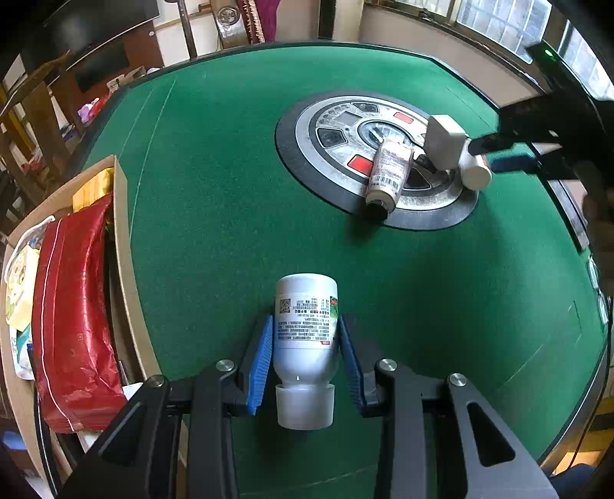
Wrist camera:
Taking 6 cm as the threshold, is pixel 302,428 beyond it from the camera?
yep
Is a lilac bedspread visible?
nope
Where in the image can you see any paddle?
I don't see any paddle in this image.
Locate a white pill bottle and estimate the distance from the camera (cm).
306,338, 10 cm
